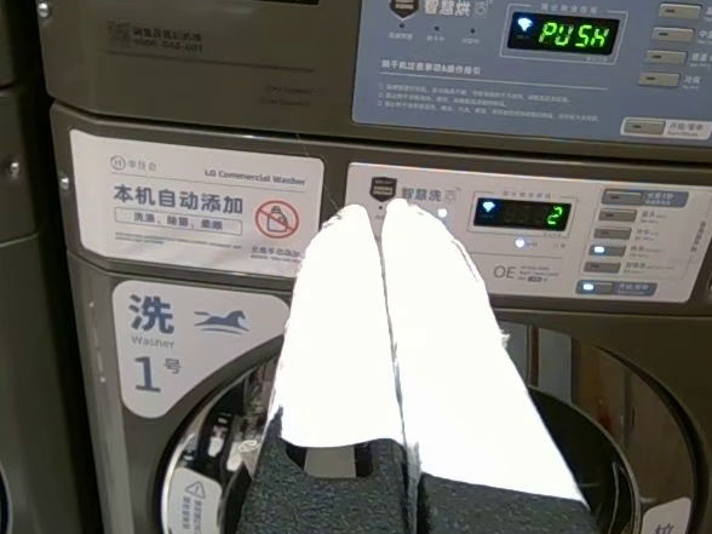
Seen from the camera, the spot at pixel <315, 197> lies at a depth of 0.582 m.
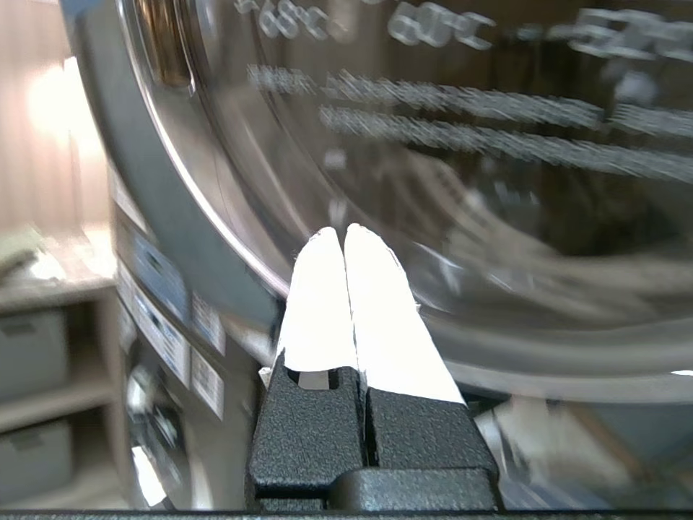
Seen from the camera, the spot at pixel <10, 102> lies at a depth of 1.294 m.
